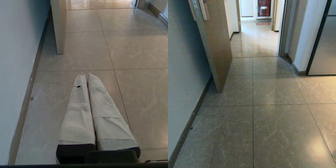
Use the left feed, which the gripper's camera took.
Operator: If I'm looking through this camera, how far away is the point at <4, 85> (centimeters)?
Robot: 64.1 centimeters
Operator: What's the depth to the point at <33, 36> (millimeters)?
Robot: 1096 millimeters
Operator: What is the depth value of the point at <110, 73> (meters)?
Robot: 1.153 meters
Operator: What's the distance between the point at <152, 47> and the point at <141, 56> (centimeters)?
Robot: 19.2 centimeters
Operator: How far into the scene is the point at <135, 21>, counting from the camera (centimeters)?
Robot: 178.3 centimeters
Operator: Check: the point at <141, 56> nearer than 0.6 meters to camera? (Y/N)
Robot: N
